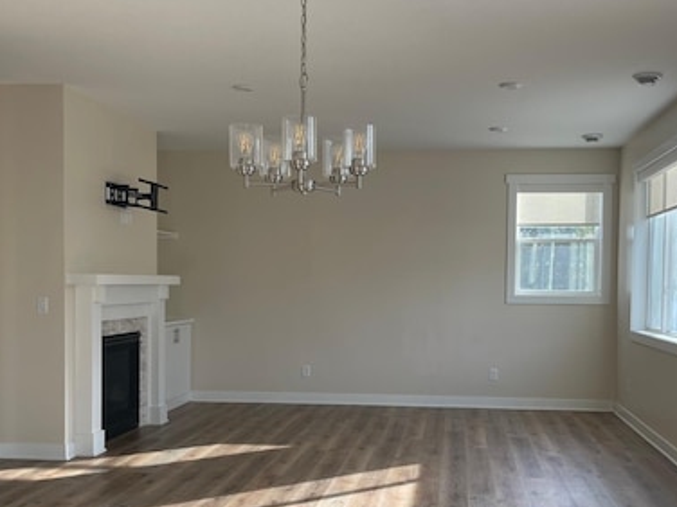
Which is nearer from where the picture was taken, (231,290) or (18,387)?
(18,387)

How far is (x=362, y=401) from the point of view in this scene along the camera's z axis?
7672 mm

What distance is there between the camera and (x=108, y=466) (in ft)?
16.7

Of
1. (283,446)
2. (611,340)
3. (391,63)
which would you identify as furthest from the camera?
(611,340)

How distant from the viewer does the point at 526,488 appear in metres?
4.51

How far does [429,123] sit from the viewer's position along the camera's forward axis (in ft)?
20.8

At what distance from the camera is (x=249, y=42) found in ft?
14.3

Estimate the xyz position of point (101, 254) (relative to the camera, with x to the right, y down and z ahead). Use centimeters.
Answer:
(-182, 1, 588)

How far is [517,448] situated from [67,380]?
3362 millimetres

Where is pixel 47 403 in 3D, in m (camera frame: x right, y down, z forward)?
(-2.05, 1.07, 5.35)

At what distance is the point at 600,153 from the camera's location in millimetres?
7460

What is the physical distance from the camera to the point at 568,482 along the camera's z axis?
4.62 m

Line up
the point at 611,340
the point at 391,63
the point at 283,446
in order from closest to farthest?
the point at 391,63 < the point at 283,446 < the point at 611,340

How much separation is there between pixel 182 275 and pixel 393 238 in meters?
2.26

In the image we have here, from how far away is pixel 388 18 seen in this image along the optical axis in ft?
12.8

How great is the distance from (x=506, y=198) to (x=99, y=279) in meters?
4.09

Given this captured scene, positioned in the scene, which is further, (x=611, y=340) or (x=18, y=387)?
(x=611, y=340)

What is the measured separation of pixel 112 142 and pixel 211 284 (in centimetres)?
226

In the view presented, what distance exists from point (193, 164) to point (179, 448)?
338 centimetres

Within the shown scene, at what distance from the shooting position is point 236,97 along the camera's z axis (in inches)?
222

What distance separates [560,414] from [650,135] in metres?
2.74

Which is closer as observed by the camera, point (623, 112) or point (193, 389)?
point (623, 112)

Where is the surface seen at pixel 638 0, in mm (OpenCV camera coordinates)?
(1422, -1195, 3582)
